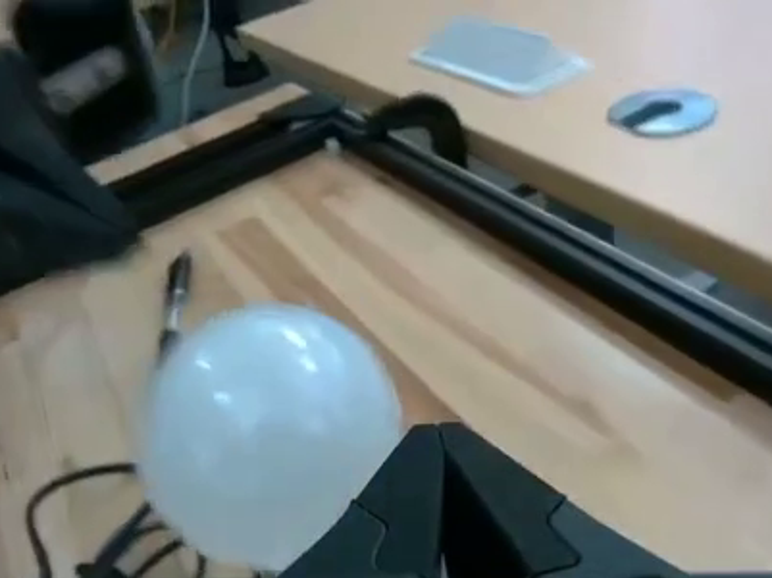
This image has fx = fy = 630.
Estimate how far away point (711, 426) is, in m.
0.267
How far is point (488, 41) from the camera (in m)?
0.580
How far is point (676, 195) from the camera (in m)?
0.383
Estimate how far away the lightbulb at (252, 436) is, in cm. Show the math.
True size ~ 5.2 cm
Edge pixels: (176, 530), (343, 326)
Size in the image = sqrt((343 - 176)**2 + (530 - 326)**2) = 264 px
Depth = focal length * true size / size in the image = 630 * 5.2 / 264 = 12.4 cm
